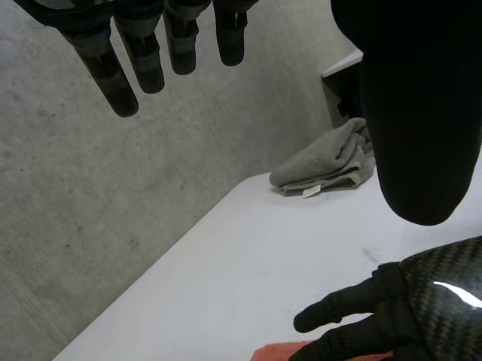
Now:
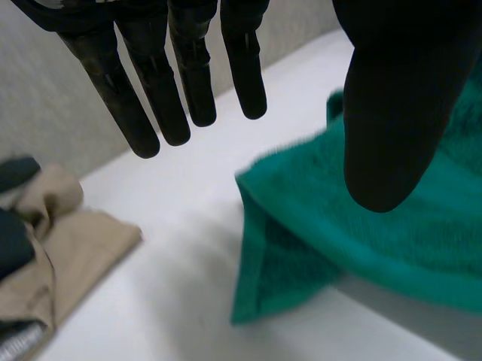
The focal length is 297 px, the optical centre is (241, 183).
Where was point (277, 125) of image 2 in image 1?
[226, 342]
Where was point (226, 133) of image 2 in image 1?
[171, 349]
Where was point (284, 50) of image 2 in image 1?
[211, 200]
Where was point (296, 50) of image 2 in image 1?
[222, 198]
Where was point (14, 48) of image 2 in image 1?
out of view
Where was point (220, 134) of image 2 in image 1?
[164, 351]
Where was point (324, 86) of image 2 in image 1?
[262, 272]
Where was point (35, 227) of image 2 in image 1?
out of view
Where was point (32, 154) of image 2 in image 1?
out of view
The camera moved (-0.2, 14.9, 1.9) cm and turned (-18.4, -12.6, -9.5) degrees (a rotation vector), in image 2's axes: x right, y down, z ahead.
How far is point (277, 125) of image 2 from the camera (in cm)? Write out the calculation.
In image 1: (226, 342)
Lens distortion: small
With the camera's turn undone = (226, 342) rotated by (18.4, 12.6, 9.5) degrees = (274, 236)
Disparity in y = 236 - 125 = 111 px
Pixels from centre = 236 - 183 = 53 px
Depth = (focal length * move down - pixels from centre * move ahead) / disparity = (297 * 14.9 - 53 * 1.9) / 111 = (4425.3 - 100.7) / 111 = 4324.6 / 111 = 39.0 cm
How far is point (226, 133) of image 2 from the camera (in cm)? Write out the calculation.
In image 1: (171, 349)
Lens distortion: small
With the camera's turn undone = (171, 349) rotated by (18.4, 12.6, 9.5) degrees = (226, 230)
Disparity in y = 230 - 133 = 97 px
Pixels from centre = 230 - 183 = 47 px
Depth = (focal length * move down - pixels from centre * move ahead) / disparity = (297 * 14.9 - 47 * 1.9) / 97 = (4425.3 - 89.3) / 97 = 4336 / 97 = 44.7 cm
